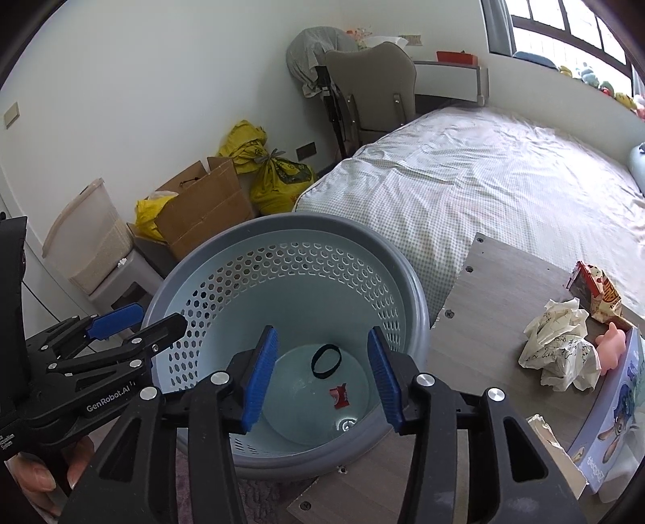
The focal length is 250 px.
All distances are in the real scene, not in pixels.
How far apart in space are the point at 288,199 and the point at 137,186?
0.75 m

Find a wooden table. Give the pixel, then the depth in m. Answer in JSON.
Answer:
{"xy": [496, 282], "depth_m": 0.190}

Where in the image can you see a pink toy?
[612,344]

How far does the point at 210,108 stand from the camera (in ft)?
3.05

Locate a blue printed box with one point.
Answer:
(616, 419)

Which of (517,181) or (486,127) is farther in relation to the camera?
(486,127)

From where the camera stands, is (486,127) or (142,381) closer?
(142,381)

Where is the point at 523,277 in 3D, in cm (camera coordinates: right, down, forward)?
(19.7, 0.7, 18.3)

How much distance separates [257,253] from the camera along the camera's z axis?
30.1 centimetres

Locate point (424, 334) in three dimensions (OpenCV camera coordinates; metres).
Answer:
(0.070, 0.045, 0.158)

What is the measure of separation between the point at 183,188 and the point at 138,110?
0.47 m

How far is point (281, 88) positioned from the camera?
3.742 feet

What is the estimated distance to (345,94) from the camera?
1045 millimetres

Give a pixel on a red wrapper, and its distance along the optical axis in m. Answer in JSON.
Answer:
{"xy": [340, 395], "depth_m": 0.359}

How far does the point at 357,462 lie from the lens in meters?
0.12

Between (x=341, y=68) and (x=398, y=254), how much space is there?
1182mm

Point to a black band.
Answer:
(325, 361)

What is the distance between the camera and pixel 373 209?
445 mm

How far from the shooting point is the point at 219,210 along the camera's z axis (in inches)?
35.71

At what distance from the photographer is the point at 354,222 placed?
24.8 centimetres

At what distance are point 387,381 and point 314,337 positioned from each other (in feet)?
1.14

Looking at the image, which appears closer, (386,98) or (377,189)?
(377,189)

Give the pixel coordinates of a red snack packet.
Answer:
(596, 292)
